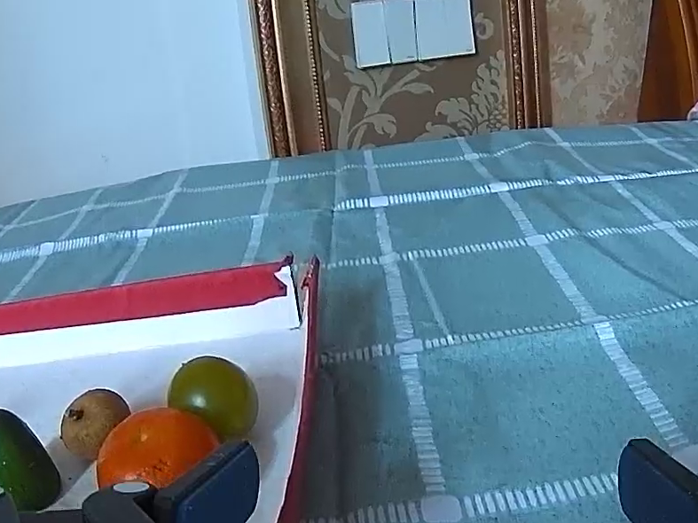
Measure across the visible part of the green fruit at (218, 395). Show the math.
Actual size ≈ 3.5 cm
Edge pixels: (179, 369), (256, 421)
Size in the image = √((256 − 179)² + (421 − 369)²) = 93 px
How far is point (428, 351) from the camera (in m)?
0.299
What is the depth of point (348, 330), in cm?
32.1
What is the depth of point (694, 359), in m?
0.274
